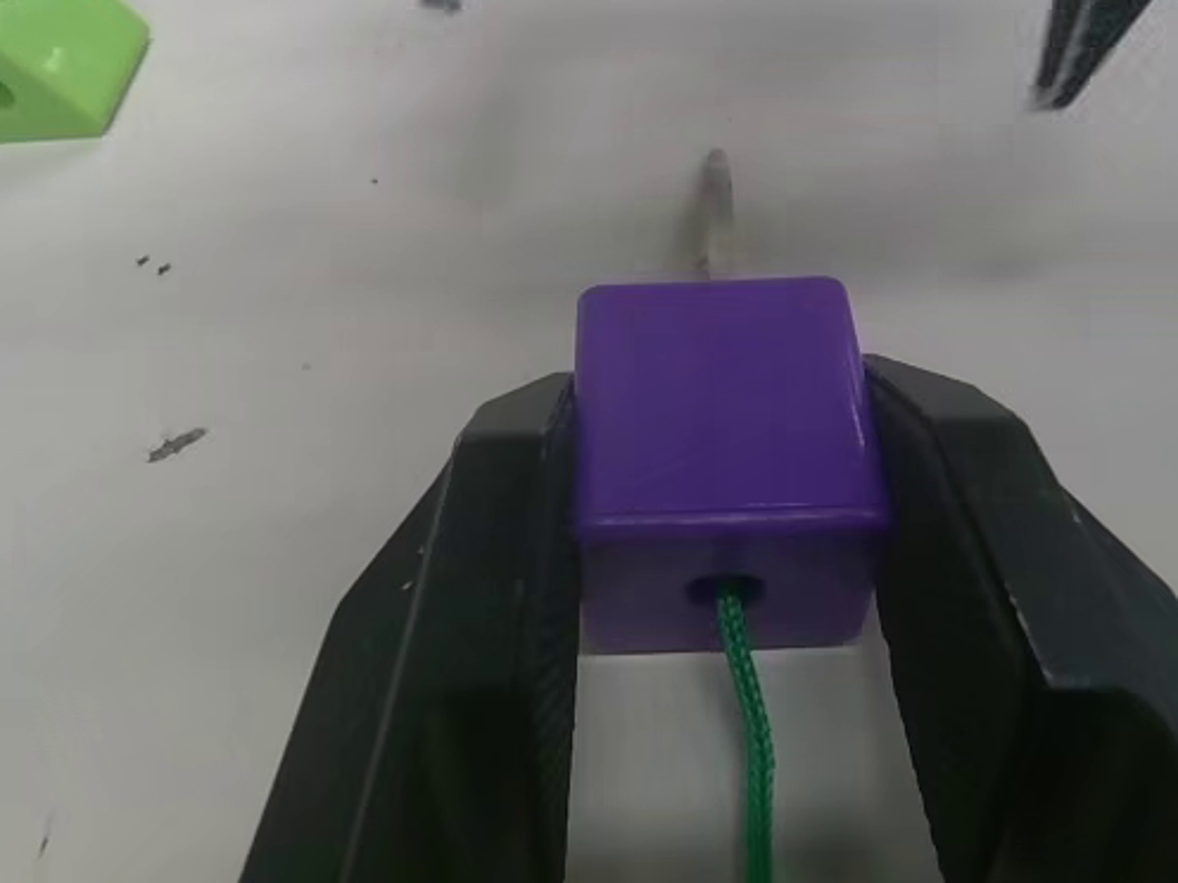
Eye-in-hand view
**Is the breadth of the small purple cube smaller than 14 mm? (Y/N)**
N

